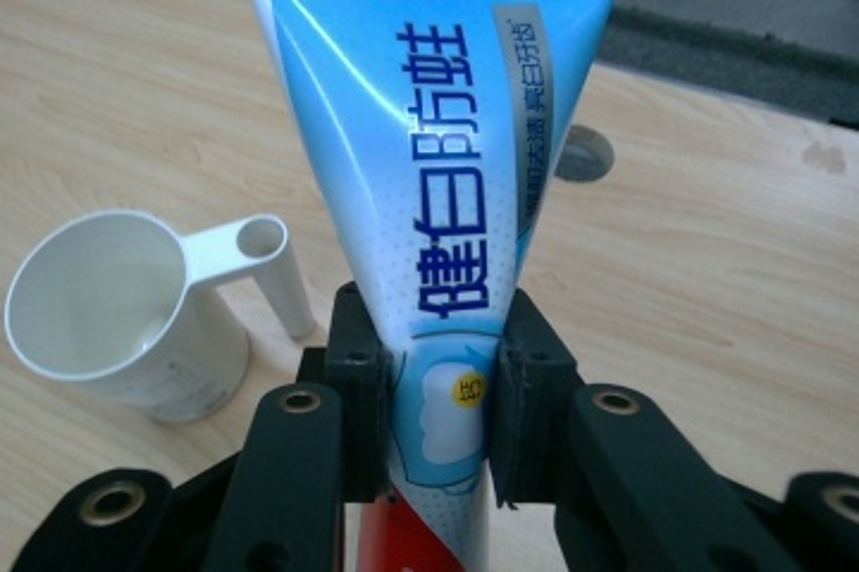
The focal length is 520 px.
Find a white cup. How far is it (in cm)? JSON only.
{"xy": [122, 327], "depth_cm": 27.1}
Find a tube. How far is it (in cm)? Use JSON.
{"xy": [433, 86], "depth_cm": 7.4}
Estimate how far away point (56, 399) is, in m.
0.295
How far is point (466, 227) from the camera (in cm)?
7.7
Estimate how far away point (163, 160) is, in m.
0.361
